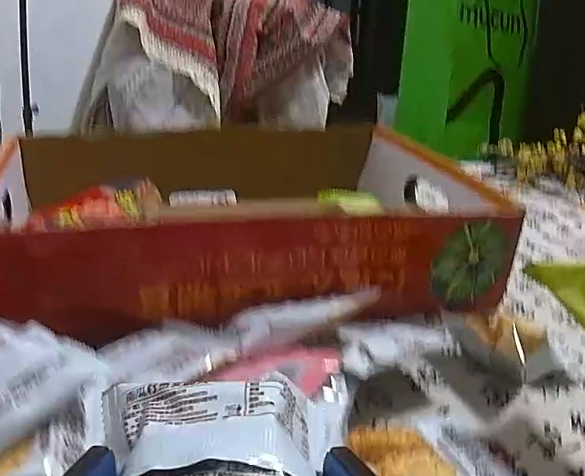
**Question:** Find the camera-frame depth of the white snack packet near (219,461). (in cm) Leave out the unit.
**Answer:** 12.9

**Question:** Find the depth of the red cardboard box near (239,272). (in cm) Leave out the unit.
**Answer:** 30.6

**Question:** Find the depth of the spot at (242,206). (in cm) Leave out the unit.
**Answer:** 52.4

